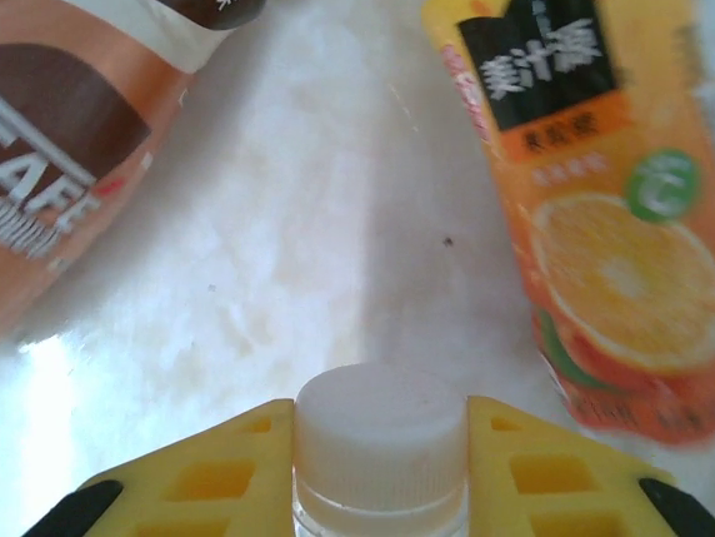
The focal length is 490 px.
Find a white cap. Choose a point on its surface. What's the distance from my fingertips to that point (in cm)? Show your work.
Where the fingertips would meet: at (374, 427), depth ≈ 9.3 cm
White cap: at (375, 443), depth ≈ 7.5 cm
Forward = object depth - fingertip depth = 7.5 - 9.3 = -1.8 cm
Right of the fingertips ≈ 0.0 cm
Down from the fingertips ≈ -0.4 cm
Distance = √(forward² + right² + down²) = √((-1.8)² + 0.0² + (-0.4)²) = 1.8 cm
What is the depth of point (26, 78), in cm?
9.2
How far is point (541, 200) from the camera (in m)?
0.114
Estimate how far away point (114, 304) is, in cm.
14.4
